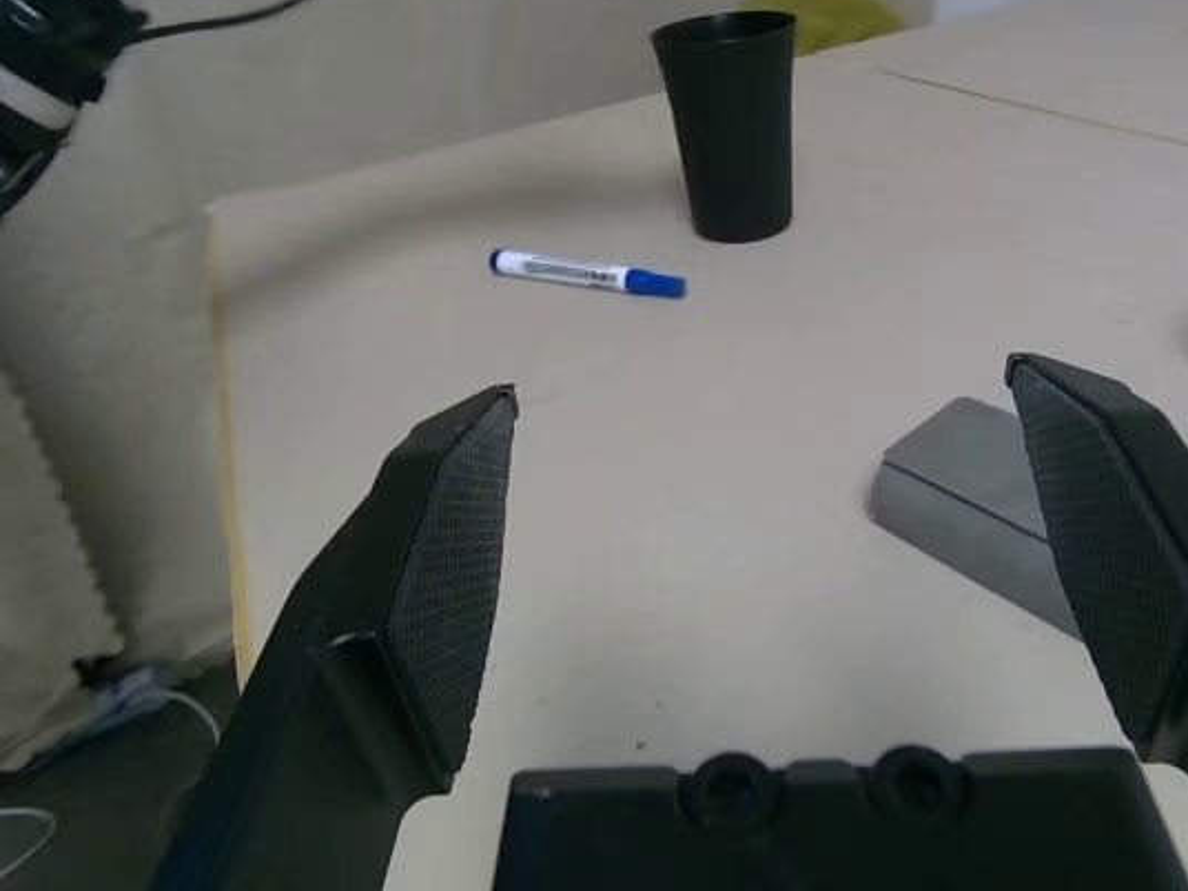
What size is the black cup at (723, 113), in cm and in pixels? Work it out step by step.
Real size ≈ 13.4 cm
Edges: (723, 16), (723, 240)
Apparent size = 240 - 16 = 224 px
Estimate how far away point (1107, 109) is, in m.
0.683
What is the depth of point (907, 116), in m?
0.722
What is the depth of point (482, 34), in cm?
107.7
